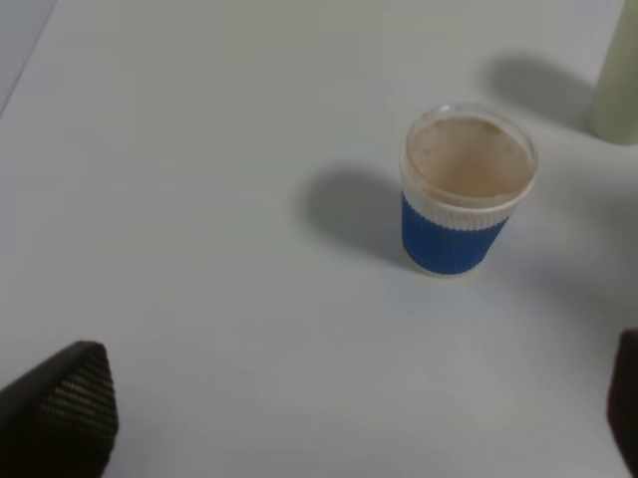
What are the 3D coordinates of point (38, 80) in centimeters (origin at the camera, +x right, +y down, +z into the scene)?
(-24.6, -13.6, 53.8)

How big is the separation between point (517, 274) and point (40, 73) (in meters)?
0.438

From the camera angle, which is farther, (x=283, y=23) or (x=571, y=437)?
(x=283, y=23)

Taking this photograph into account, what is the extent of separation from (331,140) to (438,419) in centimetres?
23.7

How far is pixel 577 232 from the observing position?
0.425 meters

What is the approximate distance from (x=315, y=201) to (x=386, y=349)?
12.9cm

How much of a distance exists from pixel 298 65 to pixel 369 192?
0.161 metres

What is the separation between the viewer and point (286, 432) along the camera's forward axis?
339mm

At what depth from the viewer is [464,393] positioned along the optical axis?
35.1 cm

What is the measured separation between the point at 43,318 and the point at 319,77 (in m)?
0.298

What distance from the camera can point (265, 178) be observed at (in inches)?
18.19

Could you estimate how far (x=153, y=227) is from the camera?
17.10 inches

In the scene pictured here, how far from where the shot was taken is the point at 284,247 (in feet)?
1.381

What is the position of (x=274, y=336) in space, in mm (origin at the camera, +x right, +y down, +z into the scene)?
(-27, 63, 377)

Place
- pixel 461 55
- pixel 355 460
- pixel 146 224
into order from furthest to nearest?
1. pixel 461 55
2. pixel 146 224
3. pixel 355 460

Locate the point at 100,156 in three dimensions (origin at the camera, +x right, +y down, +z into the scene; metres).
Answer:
(-0.171, -0.061, 0.479)

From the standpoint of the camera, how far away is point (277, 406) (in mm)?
349

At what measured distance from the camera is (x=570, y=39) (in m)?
0.553

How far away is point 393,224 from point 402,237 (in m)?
0.020

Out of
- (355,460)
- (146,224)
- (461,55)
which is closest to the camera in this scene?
(355,460)

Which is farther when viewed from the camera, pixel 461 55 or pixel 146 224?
pixel 461 55

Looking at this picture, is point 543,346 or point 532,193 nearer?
point 543,346

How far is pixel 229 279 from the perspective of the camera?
0.405m
